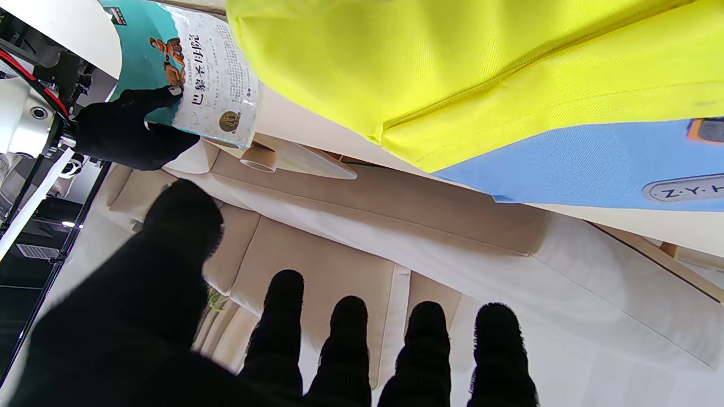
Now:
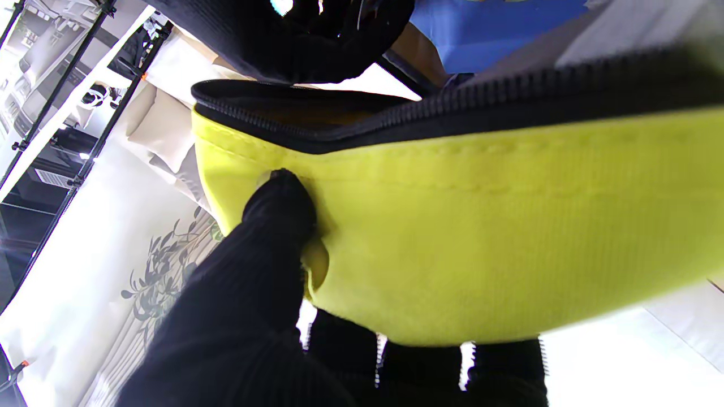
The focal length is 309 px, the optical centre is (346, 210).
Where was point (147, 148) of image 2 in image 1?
[129, 215]
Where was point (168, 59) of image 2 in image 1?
hidden
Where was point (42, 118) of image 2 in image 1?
[21, 197]
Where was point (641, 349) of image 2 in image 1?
[630, 356]
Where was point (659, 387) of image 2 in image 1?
[654, 392]
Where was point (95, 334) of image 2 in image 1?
out of view
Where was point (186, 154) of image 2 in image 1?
hidden
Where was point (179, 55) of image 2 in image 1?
hidden
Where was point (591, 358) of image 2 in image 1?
[585, 372]
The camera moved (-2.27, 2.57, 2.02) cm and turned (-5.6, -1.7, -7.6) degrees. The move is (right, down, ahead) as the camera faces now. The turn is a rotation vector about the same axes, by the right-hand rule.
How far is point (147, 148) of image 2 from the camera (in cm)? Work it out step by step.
Match in image 1: (129, 215)
Lens distortion: small
Without the rotation = (129, 215) rotated by (5.6, 1.7, 7.6) degrees = (144, 157)
Shift in y = 157 − 148 = 9 px, too small to triangulate
Estimated depth ≈ 95.1 cm
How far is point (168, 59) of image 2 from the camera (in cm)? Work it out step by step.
Match in image 1: hidden, so can't triangulate
Estimated depth ≈ 97.7 cm
